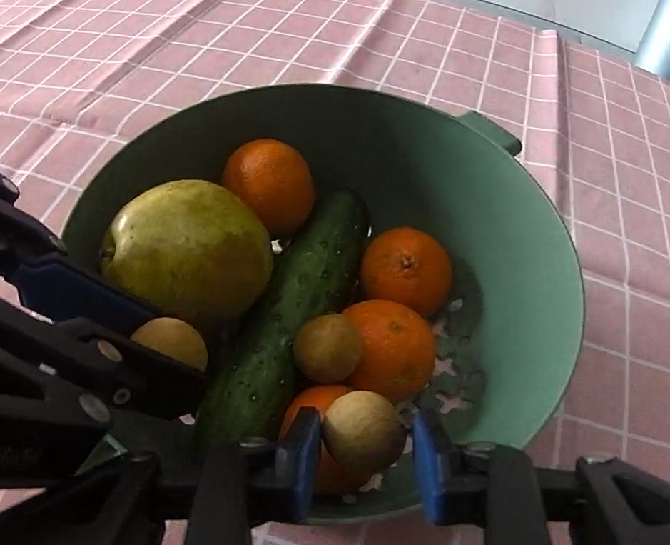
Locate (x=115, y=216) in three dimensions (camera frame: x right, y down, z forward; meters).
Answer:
(-0.089, -0.023, 0.202)

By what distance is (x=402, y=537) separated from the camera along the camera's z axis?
194 millimetres

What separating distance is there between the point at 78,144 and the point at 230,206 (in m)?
0.198

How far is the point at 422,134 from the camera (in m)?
0.242

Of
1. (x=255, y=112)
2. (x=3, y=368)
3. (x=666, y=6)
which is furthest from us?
(x=666, y=6)

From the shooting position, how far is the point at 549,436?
0.734 ft

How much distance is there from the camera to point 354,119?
24.8 centimetres

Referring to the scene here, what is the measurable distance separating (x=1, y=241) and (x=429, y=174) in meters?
0.188

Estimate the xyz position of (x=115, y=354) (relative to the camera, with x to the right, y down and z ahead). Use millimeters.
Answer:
(-51, 18, 115)

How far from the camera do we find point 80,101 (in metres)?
0.353

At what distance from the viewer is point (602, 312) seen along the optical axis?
0.890 ft

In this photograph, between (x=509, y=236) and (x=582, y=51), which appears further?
(x=582, y=51)

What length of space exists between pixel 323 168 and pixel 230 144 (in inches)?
1.91

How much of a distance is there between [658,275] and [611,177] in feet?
0.297

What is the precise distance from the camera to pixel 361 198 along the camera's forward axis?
0.858ft

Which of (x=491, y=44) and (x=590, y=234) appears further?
(x=491, y=44)

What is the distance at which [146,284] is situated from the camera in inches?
7.00

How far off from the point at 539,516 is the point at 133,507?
61mm

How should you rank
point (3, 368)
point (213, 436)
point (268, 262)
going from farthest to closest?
point (268, 262)
point (213, 436)
point (3, 368)

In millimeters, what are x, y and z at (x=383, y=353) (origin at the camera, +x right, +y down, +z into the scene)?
(19, 31, 205)

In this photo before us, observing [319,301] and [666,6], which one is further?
[666,6]

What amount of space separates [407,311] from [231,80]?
0.252 metres

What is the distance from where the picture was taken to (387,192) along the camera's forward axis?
0.865 ft
